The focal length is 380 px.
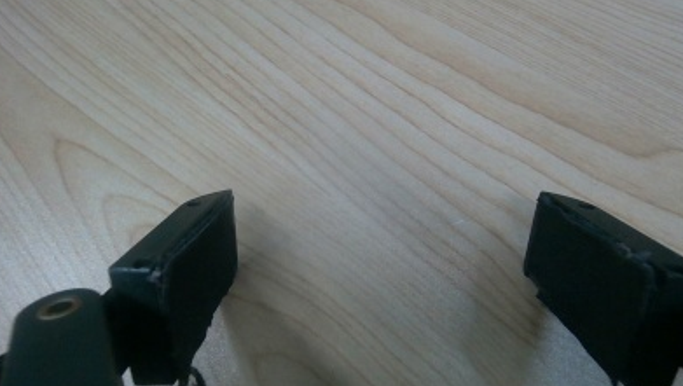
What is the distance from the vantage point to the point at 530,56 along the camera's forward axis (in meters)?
0.154

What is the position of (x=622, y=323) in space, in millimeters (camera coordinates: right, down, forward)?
(50, 23, 66)

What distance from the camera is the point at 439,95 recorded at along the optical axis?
0.147 meters

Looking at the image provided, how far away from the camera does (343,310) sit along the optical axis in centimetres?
12.1

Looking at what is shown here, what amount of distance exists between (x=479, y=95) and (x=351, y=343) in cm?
10.3

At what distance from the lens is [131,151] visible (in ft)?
0.469

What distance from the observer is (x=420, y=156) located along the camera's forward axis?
138 mm

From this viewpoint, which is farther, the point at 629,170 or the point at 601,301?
the point at 629,170

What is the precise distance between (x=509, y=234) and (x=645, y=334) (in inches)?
2.55

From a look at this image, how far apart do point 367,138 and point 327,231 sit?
0.038m

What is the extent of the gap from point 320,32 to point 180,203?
90 millimetres

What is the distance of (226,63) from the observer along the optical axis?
0.156 metres

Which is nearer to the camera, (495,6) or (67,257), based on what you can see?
(67,257)

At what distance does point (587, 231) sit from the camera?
74mm

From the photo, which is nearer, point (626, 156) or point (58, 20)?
point (626, 156)

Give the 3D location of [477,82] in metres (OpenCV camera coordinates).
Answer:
(0.054, -0.043, 0.149)

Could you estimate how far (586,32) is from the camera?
158mm

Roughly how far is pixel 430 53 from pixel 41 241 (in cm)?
16.1

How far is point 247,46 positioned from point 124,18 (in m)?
0.059

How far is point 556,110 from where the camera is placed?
0.144 meters

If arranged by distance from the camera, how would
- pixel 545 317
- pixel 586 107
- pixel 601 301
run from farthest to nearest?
pixel 586 107, pixel 545 317, pixel 601 301

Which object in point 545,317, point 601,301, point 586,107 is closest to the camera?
point 601,301

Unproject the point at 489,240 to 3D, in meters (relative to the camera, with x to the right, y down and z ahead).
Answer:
(0.050, 0.016, 0.127)
